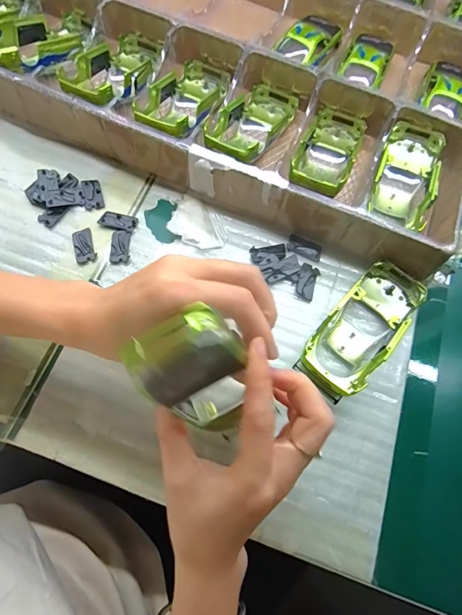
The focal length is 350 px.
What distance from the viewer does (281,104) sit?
38.9cm

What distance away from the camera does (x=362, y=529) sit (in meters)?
0.26

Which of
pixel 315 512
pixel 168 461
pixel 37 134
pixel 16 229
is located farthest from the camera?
pixel 37 134

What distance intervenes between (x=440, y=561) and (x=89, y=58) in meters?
0.53

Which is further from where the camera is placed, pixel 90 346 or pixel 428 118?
pixel 428 118

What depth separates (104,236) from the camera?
327mm

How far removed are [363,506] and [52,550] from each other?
10.92 inches

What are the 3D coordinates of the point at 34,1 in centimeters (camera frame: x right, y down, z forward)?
(-22.1, -34.4, 39.6)

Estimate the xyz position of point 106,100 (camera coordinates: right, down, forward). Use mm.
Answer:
(-112, -187, 319)

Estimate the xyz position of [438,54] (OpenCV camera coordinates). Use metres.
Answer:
(0.249, -0.305, 0.424)

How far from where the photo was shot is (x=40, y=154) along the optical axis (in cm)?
35.4

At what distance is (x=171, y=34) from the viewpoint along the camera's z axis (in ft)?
1.18

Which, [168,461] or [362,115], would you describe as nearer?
[168,461]

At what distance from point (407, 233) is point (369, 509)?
0.22 metres

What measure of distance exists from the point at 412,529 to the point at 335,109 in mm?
395

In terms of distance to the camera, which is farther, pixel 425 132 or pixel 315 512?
pixel 425 132

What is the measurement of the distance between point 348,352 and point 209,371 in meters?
0.17

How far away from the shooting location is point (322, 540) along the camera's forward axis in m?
0.25

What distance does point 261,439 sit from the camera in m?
0.18

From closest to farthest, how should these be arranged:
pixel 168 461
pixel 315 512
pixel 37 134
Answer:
pixel 168 461 < pixel 315 512 < pixel 37 134

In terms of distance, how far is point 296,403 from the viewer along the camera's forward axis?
19.4cm

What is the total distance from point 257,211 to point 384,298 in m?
0.14

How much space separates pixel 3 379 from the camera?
0.28 metres
